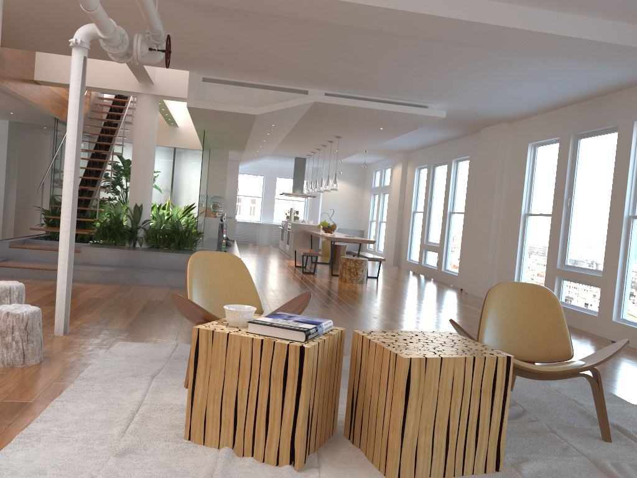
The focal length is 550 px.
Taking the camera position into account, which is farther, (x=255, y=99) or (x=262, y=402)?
(x=255, y=99)

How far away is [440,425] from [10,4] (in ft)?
16.8

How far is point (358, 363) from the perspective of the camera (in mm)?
2575

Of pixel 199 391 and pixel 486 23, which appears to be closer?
pixel 199 391

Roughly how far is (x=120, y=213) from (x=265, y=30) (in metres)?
4.11

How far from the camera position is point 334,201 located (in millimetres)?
16845

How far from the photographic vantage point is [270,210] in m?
17.1

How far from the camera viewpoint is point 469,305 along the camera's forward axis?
7.58 meters

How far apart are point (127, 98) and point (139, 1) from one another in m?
8.17

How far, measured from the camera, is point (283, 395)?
2.27 m

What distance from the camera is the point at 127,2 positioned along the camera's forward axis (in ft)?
15.4

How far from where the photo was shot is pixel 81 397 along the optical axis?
2.86 metres

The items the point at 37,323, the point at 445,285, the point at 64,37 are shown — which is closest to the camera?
the point at 37,323

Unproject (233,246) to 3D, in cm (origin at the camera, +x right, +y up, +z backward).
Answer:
(-153, -13, -994)

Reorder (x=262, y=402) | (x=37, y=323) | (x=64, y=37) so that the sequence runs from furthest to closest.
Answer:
(x=64, y=37)
(x=37, y=323)
(x=262, y=402)

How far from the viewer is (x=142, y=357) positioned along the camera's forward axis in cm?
365

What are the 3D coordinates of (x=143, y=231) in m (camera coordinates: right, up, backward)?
(-2.55, 0.11, -8.03)

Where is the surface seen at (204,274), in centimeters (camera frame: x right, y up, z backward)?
(-78, -24, -375)

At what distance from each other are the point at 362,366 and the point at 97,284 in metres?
5.00

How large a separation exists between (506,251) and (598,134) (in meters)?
2.30

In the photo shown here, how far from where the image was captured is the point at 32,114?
941 cm

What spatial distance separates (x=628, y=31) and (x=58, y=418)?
483 cm
